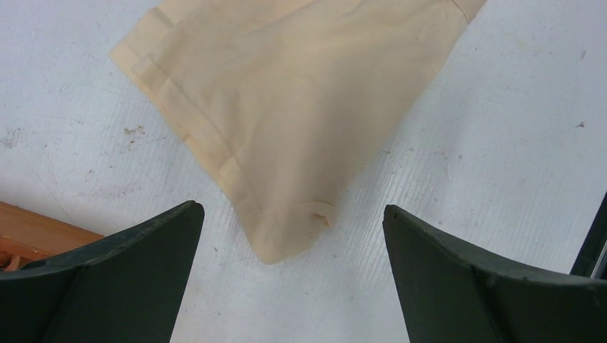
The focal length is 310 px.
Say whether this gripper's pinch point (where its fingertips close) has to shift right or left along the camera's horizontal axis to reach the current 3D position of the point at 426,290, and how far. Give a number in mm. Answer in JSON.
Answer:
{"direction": "right", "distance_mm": 44}

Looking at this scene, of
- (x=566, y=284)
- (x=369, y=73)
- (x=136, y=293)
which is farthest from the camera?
(x=369, y=73)

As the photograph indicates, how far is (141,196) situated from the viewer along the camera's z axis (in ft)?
0.780

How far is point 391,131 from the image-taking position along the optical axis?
0.229 meters

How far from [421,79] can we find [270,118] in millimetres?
114

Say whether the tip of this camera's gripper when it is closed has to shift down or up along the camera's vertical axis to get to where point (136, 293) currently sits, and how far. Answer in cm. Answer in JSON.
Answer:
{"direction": "down", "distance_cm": 1.9}

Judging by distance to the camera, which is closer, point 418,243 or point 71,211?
point 418,243

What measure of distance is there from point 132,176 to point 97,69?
0.084m

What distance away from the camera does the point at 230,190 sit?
9.27 inches

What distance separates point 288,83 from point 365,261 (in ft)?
0.479

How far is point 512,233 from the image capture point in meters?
0.233

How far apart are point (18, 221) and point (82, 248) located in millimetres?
196

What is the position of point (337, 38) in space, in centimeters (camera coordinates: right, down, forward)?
(2.6, -10.0, 22.4)

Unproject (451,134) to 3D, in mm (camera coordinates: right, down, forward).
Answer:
(111, -30, 228)

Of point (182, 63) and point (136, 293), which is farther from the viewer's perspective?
point (182, 63)

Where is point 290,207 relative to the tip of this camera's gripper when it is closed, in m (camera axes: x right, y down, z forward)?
(-0.003, 0.007, 0.086)

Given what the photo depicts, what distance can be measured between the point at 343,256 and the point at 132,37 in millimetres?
229

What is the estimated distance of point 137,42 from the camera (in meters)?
0.228

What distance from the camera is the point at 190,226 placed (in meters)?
0.134

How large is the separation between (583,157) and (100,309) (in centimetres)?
30.3

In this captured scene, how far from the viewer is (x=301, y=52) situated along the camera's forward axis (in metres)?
0.226

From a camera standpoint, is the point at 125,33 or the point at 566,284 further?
the point at 125,33

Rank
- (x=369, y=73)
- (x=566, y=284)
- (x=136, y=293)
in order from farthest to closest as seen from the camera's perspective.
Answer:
(x=369, y=73) > (x=136, y=293) > (x=566, y=284)

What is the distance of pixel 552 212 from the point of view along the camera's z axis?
9.08 inches

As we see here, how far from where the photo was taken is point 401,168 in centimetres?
23.1

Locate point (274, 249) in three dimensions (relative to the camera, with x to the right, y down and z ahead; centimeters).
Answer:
(-2.1, 5.7, 23.8)

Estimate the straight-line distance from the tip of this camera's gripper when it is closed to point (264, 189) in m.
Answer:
0.089
